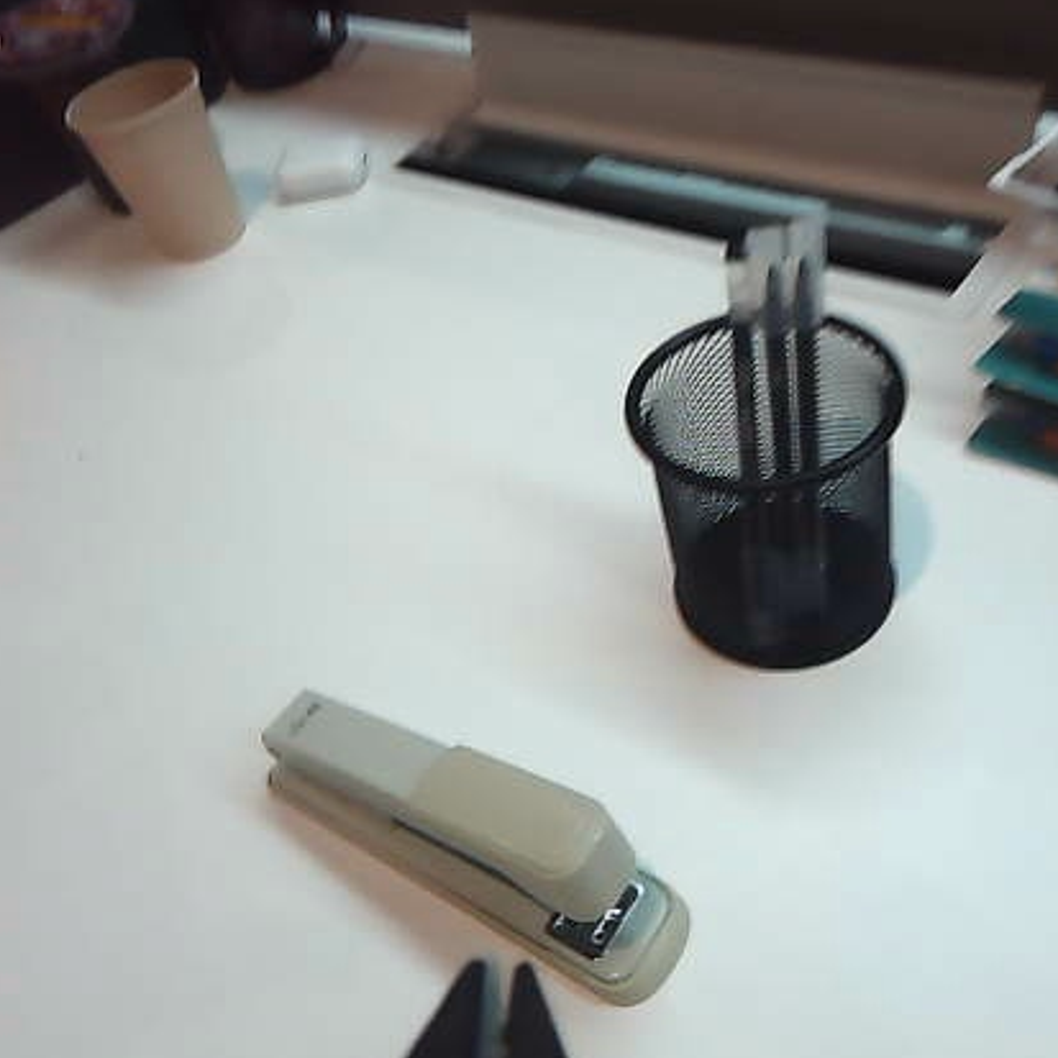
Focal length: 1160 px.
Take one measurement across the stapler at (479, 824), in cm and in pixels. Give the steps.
Real size: about 15.9 cm
Edge pixels: (287, 704), (680, 950)
Size in pixels = sqrt((680 - 287)^2 + (950 - 704)^2) = 464 px
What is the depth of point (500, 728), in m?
0.424
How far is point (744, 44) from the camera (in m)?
0.665
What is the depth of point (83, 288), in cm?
70.1
